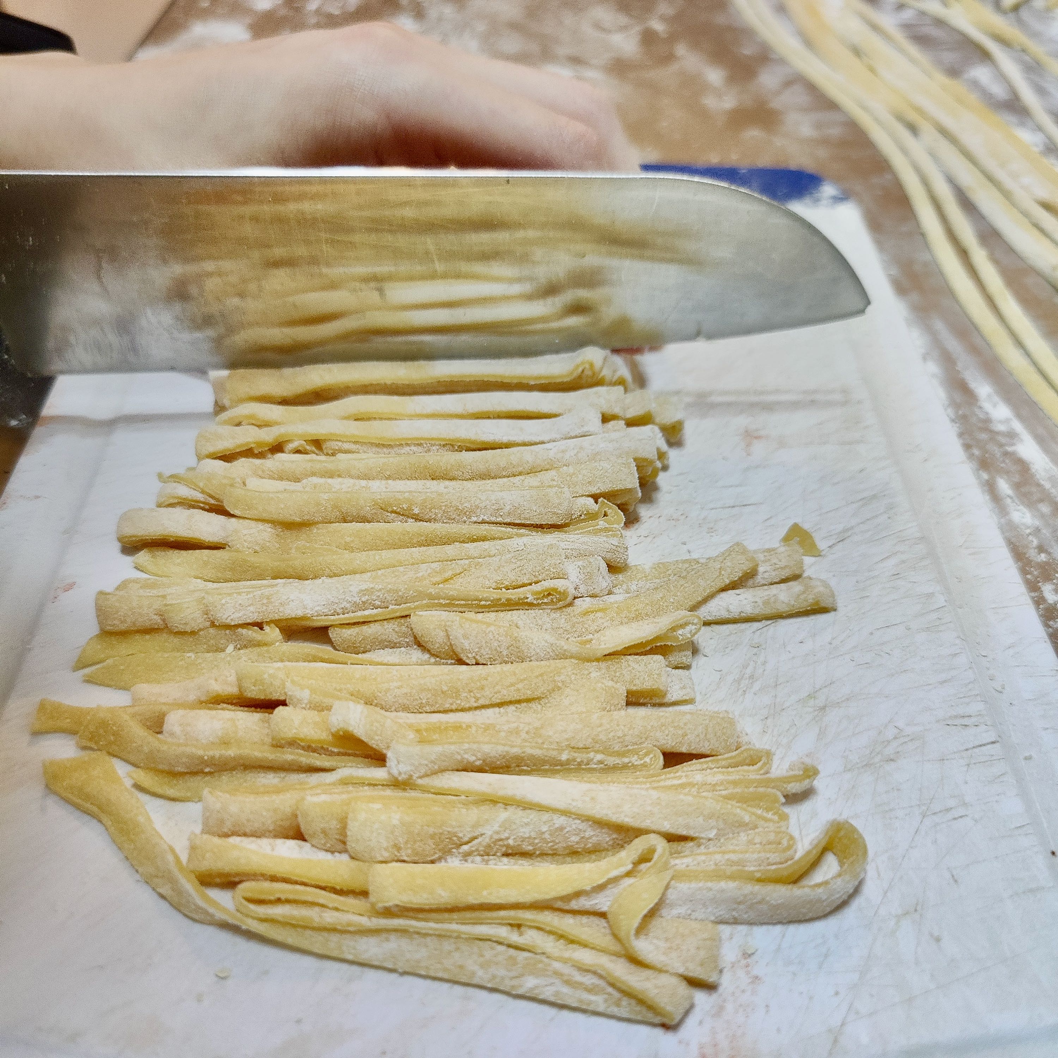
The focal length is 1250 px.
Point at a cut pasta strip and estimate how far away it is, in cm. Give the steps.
Location: (372, 938)
Edges: (44, 774), (674, 1018)
Size in pixels = sqrt((674 - 44)^2 + (1018 - 774)^2) = 676 px
Physical size: about 12.0 cm
Distance = focal length * physical size / size in pixels = 1250 * 12.0 / 676 = 22.2 cm
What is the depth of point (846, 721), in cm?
25.6
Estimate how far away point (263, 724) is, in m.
0.243
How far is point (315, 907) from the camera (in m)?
0.226
